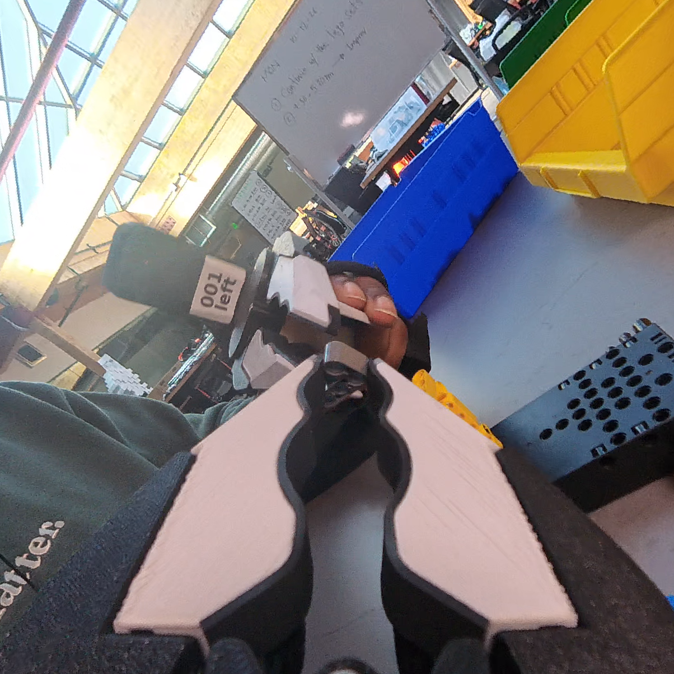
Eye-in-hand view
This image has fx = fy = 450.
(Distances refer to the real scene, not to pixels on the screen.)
Query: how far is it pixel (289, 123) to pixel (370, 586)
A rough figure will do.
Result: about 252cm
Query: Judge whether pixel (586, 424) lies more than 36cm away from the camera. Write 1 for yes and 0 for no.
Result: 0
Query: Could you tell me how far apart pixel (69, 595) and pixel (285, 669) really are? A rough figure will do.
Result: about 24cm
